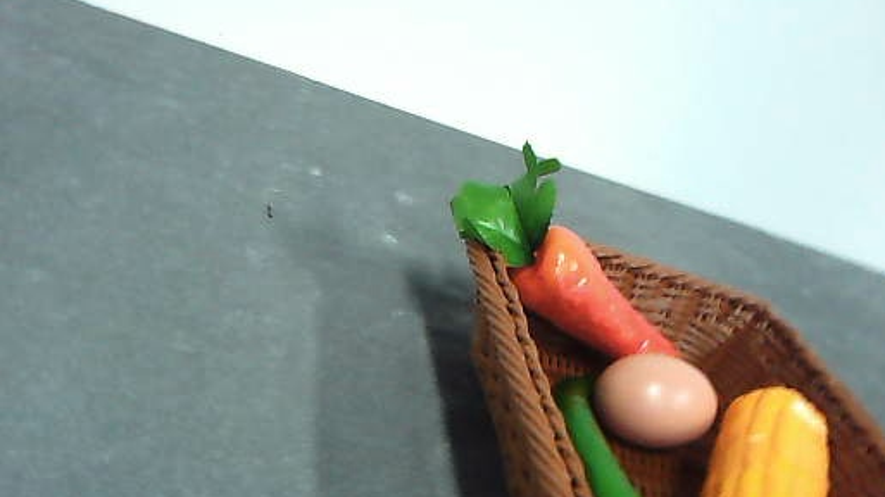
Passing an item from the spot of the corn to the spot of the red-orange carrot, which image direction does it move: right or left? left
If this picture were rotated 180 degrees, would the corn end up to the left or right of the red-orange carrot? left
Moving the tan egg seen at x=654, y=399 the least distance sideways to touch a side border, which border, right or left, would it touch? right
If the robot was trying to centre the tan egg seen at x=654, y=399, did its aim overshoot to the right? no
